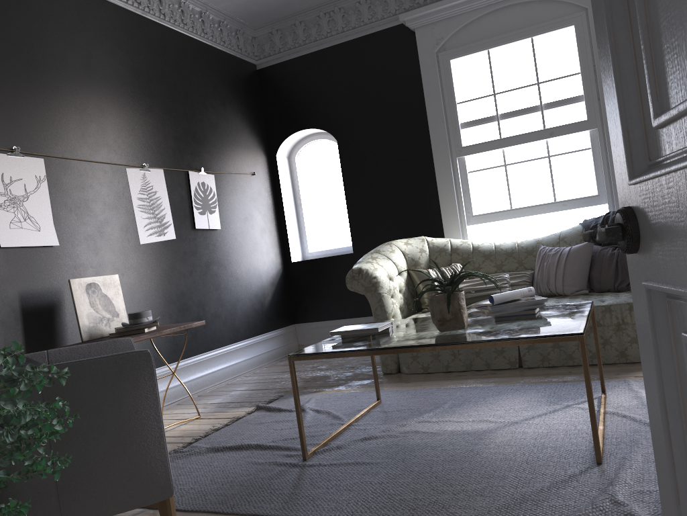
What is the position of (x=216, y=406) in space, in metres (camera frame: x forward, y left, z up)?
(4.79, 1.02, -1.09)

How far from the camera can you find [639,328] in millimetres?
1021

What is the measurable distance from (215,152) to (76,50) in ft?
5.84

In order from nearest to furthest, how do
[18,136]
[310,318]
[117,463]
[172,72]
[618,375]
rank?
[117,463]
[618,375]
[18,136]
[172,72]
[310,318]

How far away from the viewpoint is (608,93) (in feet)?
3.31

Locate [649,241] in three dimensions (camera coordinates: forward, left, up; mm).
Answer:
(910, -468, 43)

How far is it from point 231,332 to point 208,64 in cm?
286

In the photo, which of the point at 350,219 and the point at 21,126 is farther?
the point at 350,219

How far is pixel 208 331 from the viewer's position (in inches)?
229

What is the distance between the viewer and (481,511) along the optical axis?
222 cm

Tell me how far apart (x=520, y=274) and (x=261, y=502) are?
3.49m

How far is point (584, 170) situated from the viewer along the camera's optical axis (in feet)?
19.0

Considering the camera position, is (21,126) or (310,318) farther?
(310,318)

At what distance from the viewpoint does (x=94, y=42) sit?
4.94 metres

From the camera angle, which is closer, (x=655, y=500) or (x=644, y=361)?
(x=644, y=361)

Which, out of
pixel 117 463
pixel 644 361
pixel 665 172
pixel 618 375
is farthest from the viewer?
pixel 618 375

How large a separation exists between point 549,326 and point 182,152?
4187 mm

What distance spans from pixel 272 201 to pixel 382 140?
154cm

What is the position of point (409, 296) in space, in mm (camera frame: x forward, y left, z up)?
(5465, -607, -245)

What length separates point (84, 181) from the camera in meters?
4.67

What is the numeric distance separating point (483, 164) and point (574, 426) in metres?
3.69

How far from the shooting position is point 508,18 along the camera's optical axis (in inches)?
233

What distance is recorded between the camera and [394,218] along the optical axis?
6.66 m
